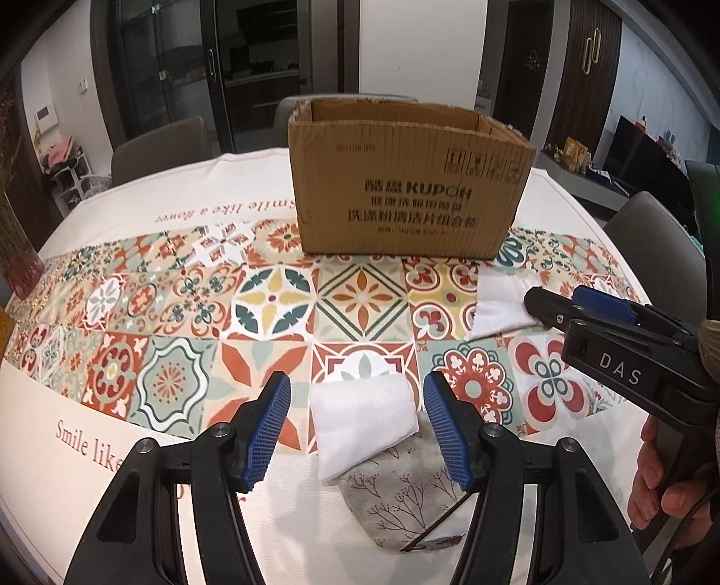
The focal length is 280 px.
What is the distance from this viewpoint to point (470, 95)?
38.85 inches

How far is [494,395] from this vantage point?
0.670 feet

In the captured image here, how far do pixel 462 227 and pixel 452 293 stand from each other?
7.0cm

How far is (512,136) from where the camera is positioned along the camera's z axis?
8.77 inches

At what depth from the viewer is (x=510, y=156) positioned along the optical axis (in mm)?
195

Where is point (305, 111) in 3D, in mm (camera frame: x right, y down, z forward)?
(-57, -216, 248)

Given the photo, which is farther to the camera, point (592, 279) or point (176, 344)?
point (592, 279)

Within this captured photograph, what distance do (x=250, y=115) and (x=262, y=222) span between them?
3.23 m

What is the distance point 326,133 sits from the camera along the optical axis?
192mm

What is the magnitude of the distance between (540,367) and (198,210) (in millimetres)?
512

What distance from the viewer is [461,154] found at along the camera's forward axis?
0.20 meters

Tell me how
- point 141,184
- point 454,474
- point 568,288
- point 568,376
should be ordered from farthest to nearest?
1. point 141,184
2. point 568,288
3. point 568,376
4. point 454,474

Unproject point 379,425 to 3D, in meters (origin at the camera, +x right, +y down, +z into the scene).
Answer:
(0.017, 0.089, 0.193)

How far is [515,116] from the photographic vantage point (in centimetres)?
207.0

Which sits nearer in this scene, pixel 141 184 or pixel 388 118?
pixel 388 118

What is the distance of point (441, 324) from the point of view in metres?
0.25

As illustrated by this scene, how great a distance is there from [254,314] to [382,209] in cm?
15.9

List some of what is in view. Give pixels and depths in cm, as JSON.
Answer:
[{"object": "grey floral pouch", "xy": [405, 504], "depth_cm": 14.6}, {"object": "open cardboard box", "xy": [405, 189], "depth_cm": 23.4}, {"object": "folded white cloth", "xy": [365, 427], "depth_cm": 19.2}]
